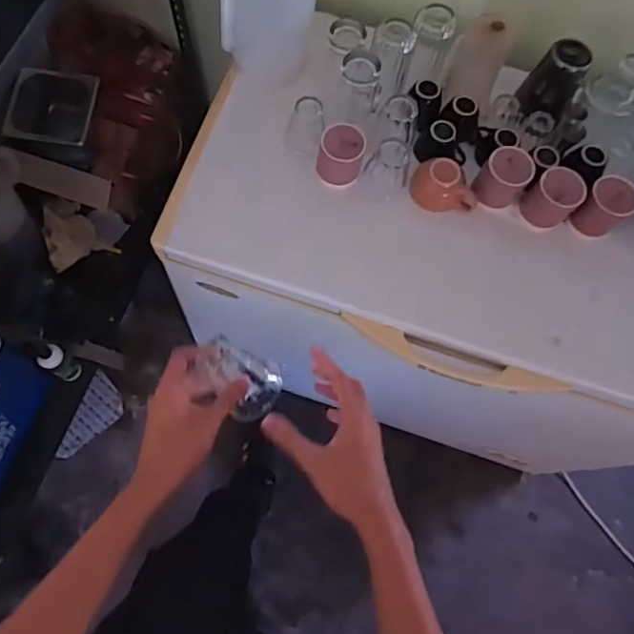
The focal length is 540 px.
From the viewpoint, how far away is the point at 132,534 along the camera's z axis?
47.9cm

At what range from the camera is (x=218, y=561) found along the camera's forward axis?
871mm

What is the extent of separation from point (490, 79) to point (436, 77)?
0.291 ft

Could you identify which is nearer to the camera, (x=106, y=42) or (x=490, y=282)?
(x=490, y=282)

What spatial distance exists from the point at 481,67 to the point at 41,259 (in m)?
1.021

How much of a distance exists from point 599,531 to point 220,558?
1138 millimetres

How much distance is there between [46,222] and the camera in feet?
4.110

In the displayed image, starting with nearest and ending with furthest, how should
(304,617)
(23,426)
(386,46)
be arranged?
(386,46) < (23,426) < (304,617)

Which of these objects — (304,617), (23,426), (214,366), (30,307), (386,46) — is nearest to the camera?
(214,366)

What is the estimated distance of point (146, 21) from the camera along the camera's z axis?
123.2cm

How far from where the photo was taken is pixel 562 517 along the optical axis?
1.503 metres

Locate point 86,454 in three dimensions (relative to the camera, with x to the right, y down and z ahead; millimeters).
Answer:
(-645, 382, 1499)

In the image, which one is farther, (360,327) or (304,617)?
(304,617)

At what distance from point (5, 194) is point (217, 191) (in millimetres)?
523

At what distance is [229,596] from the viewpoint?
870 mm

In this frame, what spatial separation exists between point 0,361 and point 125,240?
48.2 cm

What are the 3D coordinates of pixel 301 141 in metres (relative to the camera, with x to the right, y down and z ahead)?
(-0.025, -0.279, 0.846)

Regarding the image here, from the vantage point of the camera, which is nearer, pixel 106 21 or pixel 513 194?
pixel 513 194

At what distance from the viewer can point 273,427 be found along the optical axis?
0.520 metres

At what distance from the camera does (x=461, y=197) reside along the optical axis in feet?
2.813

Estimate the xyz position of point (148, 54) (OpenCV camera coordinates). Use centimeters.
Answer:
(-40.8, -63.4, 125.8)

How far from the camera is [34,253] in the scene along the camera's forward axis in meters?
1.214

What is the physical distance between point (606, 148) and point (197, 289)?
0.710 metres
